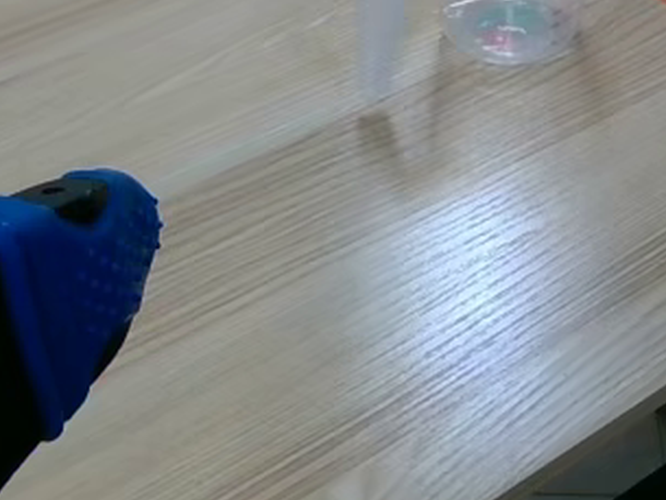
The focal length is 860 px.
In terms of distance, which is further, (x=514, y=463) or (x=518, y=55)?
(x=518, y=55)

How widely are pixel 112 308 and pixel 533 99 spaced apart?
1.125 ft

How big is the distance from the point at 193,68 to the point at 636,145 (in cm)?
23.7

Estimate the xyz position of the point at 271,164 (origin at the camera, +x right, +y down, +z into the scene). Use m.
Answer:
(-0.029, -0.041, 0.413)

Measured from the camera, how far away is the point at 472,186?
1.268ft

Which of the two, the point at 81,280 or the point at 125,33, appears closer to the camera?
the point at 81,280

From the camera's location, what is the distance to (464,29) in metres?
0.422

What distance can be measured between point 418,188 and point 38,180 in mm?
186

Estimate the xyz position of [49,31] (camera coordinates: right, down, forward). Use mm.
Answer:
(-166, -129, 509)

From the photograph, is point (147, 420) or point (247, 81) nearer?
point (147, 420)

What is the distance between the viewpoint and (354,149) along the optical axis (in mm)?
412

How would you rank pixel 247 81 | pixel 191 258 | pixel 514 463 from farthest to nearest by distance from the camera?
pixel 247 81 > pixel 191 258 > pixel 514 463

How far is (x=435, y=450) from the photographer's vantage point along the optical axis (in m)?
0.311

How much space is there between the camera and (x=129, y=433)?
13.20 inches

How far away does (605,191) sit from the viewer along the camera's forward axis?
0.373m

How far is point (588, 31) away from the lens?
1.453 ft

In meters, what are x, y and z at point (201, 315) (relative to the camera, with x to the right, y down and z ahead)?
(-0.053, 0.026, 0.365)

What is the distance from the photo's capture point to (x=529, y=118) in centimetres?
40.7

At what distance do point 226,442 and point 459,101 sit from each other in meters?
0.201

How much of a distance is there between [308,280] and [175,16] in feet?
0.712

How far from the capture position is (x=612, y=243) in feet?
1.166

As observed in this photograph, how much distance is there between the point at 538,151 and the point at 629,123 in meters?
0.048

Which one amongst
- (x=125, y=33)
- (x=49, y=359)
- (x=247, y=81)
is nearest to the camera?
(x=49, y=359)
